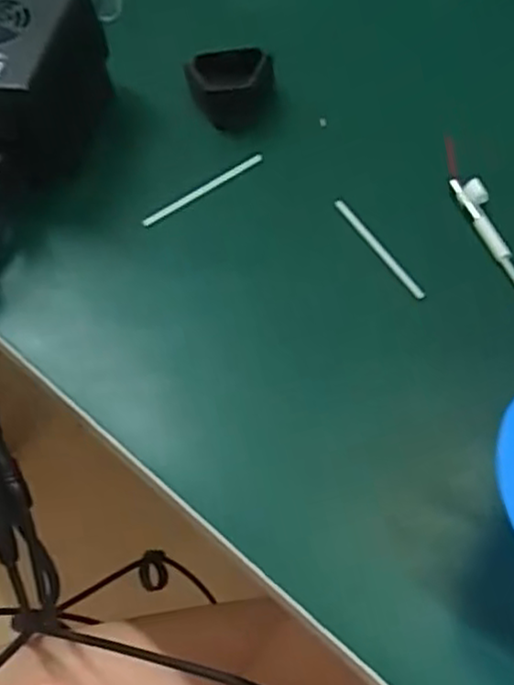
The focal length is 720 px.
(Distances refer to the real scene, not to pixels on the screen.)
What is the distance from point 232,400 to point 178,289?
3.08 inches

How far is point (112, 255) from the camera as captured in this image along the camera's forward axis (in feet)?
1.089

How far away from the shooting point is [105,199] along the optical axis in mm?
330

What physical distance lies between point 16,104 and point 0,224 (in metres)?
0.046

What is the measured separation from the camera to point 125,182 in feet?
1.087

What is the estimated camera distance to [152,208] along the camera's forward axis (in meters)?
0.320

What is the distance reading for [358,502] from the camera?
43.5 cm

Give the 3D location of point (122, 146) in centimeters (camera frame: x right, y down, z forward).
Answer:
(-5.9, -8.4, 34.5)

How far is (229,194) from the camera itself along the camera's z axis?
33.9 cm

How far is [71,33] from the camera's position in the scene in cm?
34.9

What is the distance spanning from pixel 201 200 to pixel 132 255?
1.52 inches

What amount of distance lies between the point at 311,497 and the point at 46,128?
24.5 cm

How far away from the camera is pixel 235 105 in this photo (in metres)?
0.353

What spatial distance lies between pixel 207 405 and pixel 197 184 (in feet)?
0.408

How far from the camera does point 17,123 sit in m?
0.320

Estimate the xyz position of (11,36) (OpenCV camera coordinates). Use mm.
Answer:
(-97, -119, 323)

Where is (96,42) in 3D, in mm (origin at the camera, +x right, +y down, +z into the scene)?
(-72, -133, 363)

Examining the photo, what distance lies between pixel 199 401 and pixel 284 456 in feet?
0.227
